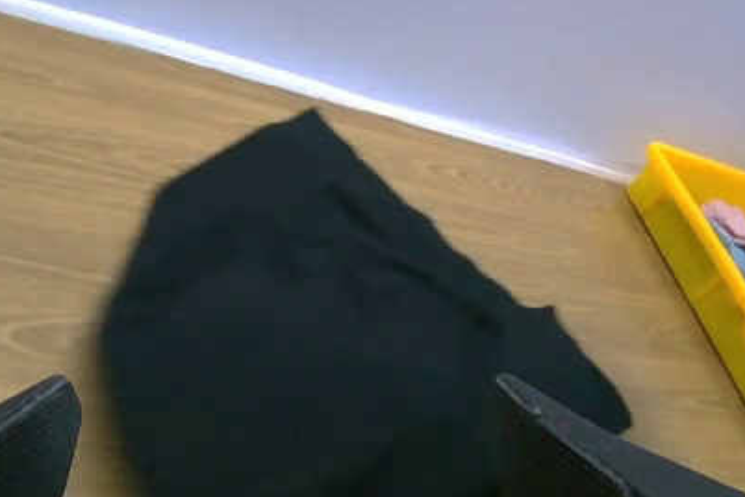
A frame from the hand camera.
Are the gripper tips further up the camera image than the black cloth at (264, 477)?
Yes
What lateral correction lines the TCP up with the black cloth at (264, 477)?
Left by 0.016 m
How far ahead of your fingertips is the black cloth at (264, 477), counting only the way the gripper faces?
0.083 m
